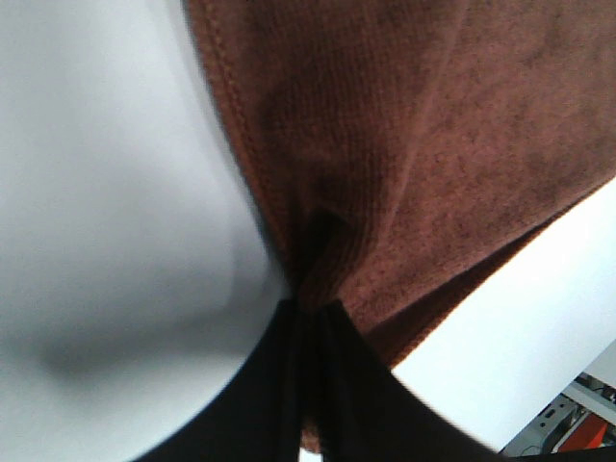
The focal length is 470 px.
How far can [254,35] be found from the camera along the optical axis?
0.09 m

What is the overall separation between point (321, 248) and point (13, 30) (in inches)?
2.97

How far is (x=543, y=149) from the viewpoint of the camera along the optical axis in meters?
0.17

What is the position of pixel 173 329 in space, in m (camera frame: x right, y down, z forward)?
(-0.028, 0.026, 0.102)

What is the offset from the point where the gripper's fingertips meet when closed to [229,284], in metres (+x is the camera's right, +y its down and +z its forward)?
(-0.017, -0.015, -0.013)

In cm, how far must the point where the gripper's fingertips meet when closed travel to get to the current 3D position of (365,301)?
2.1

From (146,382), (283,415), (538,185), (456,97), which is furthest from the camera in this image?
(538,185)

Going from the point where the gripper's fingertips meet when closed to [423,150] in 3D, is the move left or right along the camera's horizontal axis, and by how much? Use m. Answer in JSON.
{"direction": "right", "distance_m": 0.033}

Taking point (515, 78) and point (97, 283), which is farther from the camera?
point (515, 78)

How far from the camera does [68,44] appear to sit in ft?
0.24

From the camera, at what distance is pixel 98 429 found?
9.9cm

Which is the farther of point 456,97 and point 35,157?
point 456,97

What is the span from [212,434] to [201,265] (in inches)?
1.64

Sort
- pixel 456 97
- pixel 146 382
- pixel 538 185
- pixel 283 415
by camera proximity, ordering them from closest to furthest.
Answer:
pixel 283 415 < pixel 146 382 < pixel 456 97 < pixel 538 185

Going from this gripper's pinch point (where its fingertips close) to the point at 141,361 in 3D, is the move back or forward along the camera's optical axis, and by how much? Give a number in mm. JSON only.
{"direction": "back", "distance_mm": 21}

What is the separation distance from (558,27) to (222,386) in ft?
0.46

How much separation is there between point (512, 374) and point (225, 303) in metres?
0.18

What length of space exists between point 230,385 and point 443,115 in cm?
9.1

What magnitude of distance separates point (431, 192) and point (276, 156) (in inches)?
2.20

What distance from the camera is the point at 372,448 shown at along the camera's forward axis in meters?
0.06

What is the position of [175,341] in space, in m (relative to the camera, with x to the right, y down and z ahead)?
(-0.028, 0.028, 0.104)

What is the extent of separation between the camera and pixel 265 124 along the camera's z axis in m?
0.10

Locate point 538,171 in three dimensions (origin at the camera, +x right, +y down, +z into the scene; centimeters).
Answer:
(8.1, -1.3, 16.7)

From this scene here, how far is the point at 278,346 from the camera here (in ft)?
0.30

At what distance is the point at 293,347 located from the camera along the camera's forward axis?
0.304ft

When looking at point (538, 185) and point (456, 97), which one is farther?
point (538, 185)

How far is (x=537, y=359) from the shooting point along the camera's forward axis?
0.822ft
